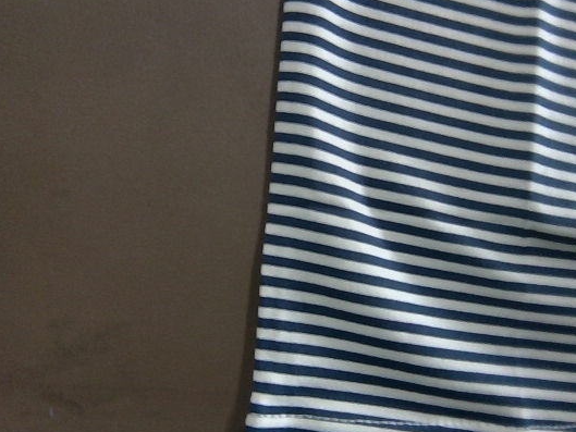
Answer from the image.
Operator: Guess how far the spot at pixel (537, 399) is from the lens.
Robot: I'd estimate 170 mm.
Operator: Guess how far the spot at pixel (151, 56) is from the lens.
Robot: I'd estimate 157 mm.
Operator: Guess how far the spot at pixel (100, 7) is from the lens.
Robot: I'd estimate 156 mm.
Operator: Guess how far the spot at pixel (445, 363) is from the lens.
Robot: I'd estimate 167 mm.
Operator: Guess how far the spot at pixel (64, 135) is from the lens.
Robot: I'd estimate 155 mm.
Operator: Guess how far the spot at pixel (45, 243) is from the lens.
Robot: I'd estimate 155 mm.
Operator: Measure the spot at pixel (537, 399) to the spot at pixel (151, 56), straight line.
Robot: 168 mm
